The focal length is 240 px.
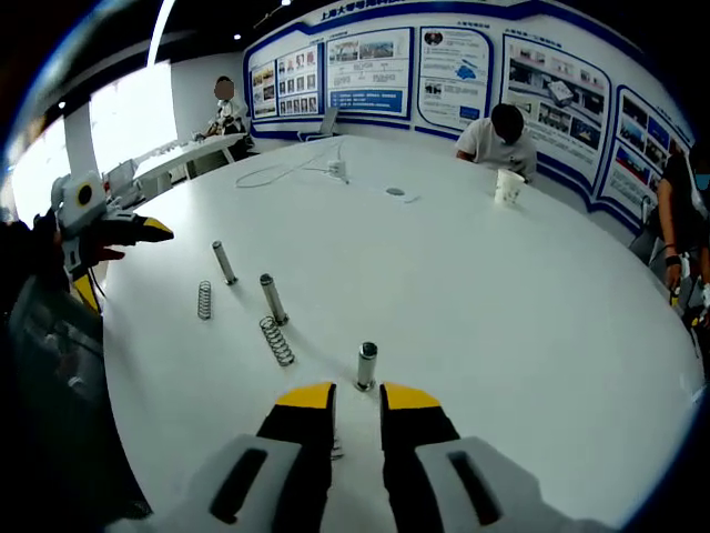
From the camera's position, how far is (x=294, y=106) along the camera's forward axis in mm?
2700

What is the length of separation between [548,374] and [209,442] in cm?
32.2

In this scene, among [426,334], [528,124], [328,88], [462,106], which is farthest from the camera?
[328,88]

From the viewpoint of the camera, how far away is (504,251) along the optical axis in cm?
32.5

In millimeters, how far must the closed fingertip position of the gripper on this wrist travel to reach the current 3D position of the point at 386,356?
74

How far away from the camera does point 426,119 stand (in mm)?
1790

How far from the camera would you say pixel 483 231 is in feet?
1.211

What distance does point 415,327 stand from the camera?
0.721 feet

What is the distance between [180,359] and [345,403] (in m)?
0.172

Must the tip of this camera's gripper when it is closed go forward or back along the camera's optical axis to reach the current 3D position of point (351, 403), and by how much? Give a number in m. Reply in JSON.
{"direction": "forward", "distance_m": 0.038}

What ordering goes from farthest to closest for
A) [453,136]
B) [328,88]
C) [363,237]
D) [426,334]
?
[328,88], [453,136], [363,237], [426,334]

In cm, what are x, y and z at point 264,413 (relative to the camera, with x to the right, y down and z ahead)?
(-7.5, 11.0, 15.0)

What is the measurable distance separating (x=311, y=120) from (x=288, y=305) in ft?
10.893

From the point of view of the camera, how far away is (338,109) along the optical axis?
7.602 feet

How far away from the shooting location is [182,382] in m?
0.156

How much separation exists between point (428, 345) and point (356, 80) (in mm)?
2810

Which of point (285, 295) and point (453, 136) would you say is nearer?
point (285, 295)

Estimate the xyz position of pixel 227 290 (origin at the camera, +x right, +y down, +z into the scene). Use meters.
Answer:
(-0.158, 0.019, 0.250)

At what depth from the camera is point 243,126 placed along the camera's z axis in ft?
6.843

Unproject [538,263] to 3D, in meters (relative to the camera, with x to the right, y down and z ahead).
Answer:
(0.300, -0.018, 0.306)

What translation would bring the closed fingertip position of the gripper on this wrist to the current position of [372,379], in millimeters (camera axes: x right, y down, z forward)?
(6, 18, 41)

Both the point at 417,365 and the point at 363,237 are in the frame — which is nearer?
the point at 417,365

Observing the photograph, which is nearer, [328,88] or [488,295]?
[488,295]

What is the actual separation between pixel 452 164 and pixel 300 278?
28.35 inches

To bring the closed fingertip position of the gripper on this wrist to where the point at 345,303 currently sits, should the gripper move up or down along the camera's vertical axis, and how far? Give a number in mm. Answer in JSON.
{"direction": "up", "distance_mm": 31}

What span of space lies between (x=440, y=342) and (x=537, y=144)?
2.031 metres

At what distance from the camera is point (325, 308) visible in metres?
0.236
